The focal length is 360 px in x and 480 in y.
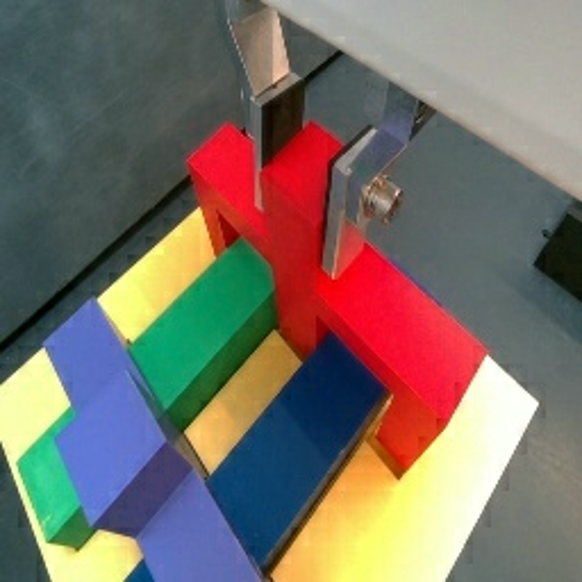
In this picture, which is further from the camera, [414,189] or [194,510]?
[414,189]

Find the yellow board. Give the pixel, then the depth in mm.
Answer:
(487,455), 186 mm

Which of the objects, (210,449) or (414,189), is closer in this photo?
(210,449)

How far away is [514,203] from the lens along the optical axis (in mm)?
322

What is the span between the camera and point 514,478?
0.229 meters

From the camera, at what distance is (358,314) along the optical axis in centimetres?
15.3

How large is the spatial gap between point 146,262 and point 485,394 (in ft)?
0.736

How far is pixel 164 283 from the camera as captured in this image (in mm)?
243

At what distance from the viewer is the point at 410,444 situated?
0.164m

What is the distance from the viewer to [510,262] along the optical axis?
296mm

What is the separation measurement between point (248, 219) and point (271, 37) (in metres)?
0.067

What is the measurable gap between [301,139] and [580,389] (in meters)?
0.248

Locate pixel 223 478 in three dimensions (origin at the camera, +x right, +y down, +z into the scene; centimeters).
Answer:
(-2.8, 6.4, 16.3)

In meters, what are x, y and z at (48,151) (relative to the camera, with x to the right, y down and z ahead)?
(-0.195, -0.089, 0.292)

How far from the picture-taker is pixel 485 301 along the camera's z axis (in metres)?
0.283

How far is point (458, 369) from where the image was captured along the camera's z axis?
0.460 ft

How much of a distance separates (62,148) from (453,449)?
0.335m

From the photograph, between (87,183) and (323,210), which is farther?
(87,183)
